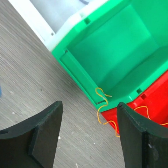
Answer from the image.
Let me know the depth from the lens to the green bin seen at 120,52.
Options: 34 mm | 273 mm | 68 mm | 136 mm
273 mm
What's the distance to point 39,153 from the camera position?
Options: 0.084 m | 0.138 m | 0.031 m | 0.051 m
0.084 m
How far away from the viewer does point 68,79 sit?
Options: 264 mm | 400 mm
264 mm
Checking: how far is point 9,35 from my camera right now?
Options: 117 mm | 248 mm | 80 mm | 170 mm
248 mm
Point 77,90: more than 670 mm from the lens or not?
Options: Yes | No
No
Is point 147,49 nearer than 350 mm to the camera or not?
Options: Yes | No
Yes
